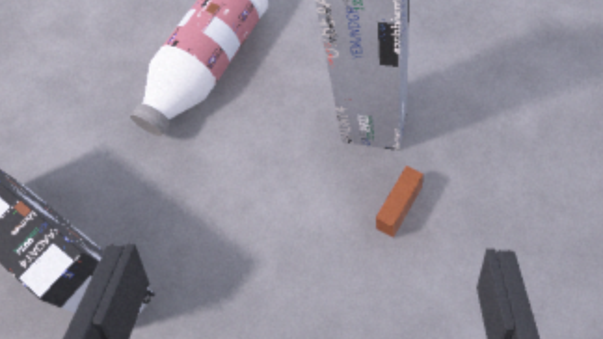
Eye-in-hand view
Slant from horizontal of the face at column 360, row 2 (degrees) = 90°
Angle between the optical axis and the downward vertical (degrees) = 27°
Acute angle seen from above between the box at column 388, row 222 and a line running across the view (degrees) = 57°
